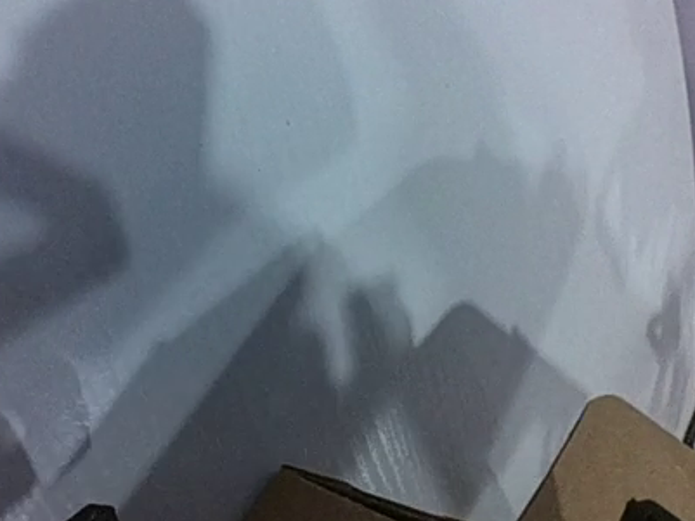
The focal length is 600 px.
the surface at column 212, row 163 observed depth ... 13 cm
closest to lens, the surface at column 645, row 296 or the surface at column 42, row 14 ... the surface at column 42, row 14
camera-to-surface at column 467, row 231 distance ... 21 cm
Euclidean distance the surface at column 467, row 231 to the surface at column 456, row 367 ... 5 cm
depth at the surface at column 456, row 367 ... 21 cm
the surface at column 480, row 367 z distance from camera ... 23 cm
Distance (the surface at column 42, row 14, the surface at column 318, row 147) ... 8 cm
